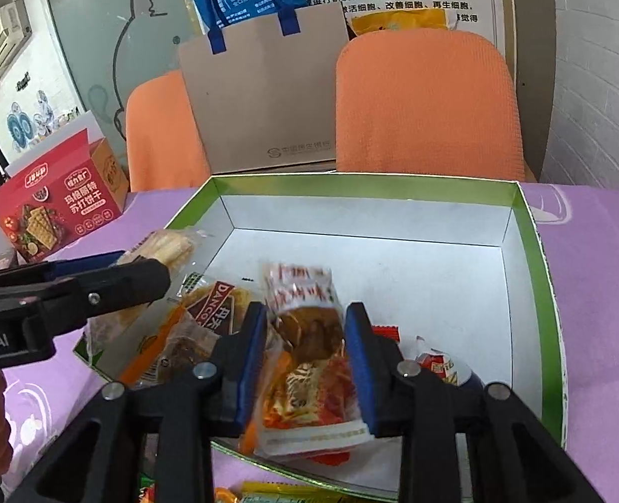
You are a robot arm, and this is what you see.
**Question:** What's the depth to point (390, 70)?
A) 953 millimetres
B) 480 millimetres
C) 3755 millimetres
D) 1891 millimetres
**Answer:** B

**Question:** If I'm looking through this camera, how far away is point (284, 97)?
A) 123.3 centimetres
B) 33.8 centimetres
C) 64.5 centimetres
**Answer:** C

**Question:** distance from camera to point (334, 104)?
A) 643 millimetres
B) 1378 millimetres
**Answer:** A

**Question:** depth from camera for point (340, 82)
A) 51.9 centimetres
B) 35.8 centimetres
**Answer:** A

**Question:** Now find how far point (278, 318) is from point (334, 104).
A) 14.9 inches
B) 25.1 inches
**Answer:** B

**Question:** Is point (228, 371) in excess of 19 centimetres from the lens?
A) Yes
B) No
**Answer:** B

